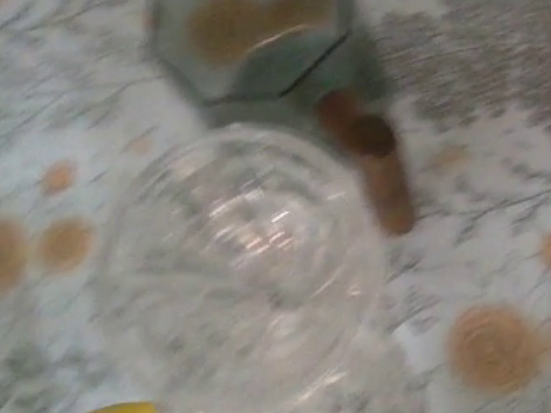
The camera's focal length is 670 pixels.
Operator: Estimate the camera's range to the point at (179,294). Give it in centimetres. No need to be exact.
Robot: About 32 centimetres.
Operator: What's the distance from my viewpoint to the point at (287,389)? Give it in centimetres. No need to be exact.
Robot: About 31 centimetres.
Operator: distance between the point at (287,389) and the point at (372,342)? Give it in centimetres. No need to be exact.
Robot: About 4 centimetres.
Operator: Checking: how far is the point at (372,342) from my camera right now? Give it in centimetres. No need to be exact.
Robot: About 30 centimetres.
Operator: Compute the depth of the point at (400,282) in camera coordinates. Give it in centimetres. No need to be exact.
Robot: About 31 centimetres.
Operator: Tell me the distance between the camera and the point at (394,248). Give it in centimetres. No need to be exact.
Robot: About 31 centimetres.
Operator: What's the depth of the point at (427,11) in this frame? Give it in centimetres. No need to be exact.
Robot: About 34 centimetres.
